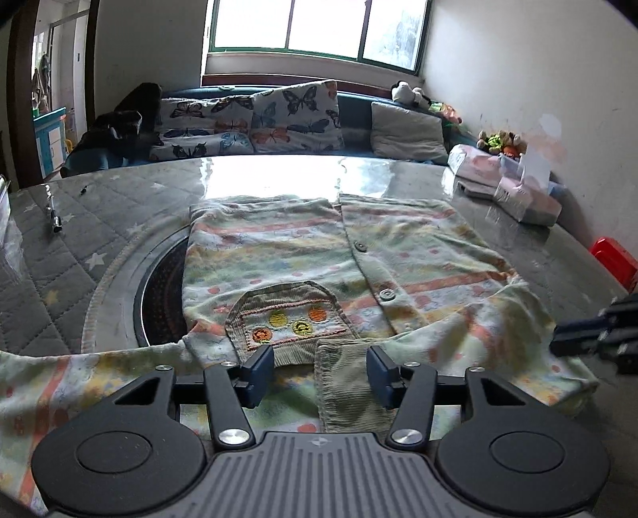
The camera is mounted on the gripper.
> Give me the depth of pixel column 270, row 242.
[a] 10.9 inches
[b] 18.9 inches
a
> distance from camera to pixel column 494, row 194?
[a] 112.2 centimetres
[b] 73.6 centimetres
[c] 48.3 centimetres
c
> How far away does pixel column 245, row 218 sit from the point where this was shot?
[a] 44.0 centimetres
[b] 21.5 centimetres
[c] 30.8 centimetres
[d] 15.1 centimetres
c
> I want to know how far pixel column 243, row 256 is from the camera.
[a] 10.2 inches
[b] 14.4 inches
a
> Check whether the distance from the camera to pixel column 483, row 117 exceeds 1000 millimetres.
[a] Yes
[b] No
a
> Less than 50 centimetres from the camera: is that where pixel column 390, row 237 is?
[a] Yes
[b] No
a
